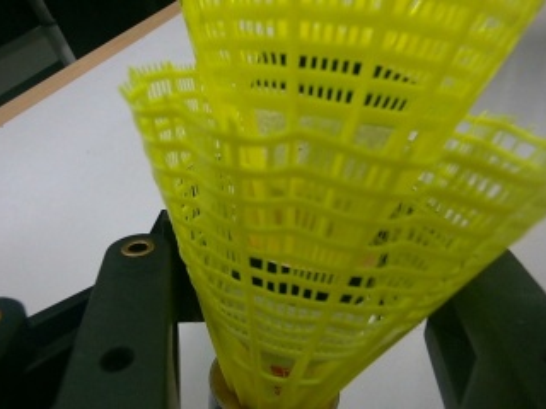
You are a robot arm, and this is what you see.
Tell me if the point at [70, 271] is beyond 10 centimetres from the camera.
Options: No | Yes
Yes

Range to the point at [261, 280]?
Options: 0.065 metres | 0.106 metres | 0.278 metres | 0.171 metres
0.065 metres

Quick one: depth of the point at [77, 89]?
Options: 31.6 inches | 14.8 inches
14.8 inches

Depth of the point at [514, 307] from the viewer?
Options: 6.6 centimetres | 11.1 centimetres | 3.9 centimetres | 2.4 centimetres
6.6 centimetres

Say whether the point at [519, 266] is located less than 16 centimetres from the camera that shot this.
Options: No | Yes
Yes

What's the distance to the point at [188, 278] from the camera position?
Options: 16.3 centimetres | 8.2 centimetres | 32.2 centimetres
8.2 centimetres

